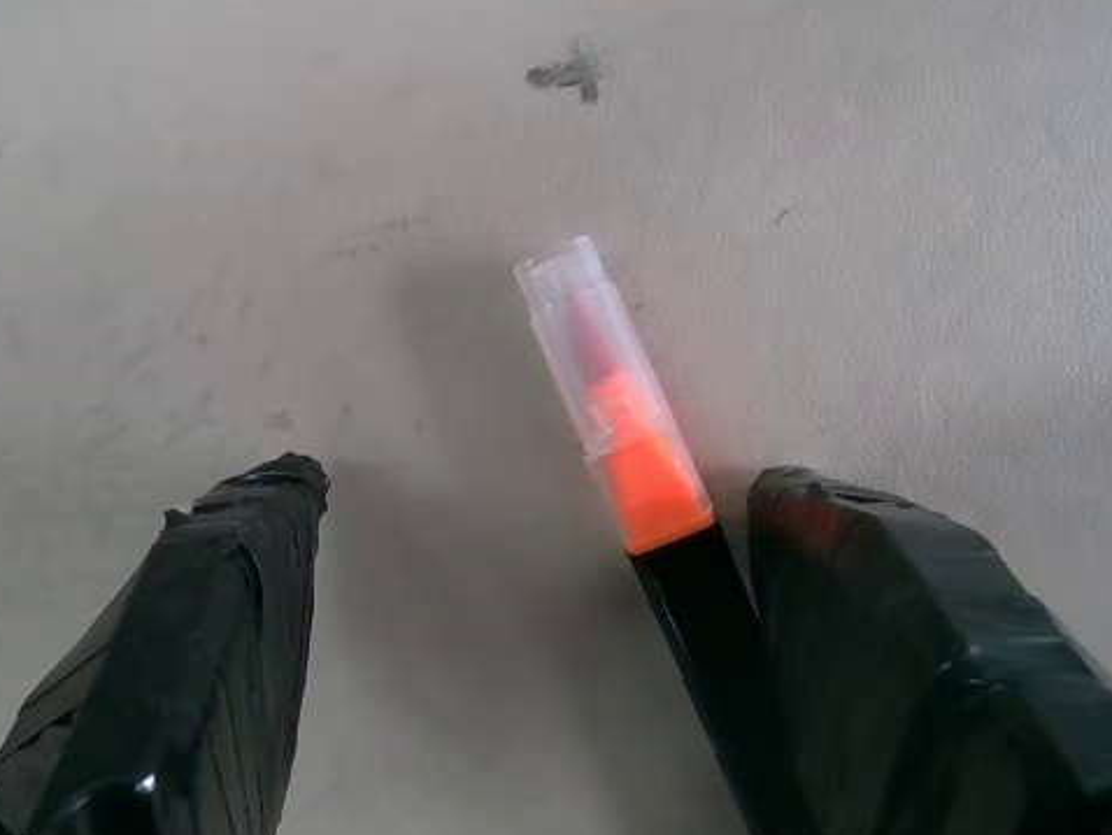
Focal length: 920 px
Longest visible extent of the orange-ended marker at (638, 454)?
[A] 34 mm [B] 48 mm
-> A
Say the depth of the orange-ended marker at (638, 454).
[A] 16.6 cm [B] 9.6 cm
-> B
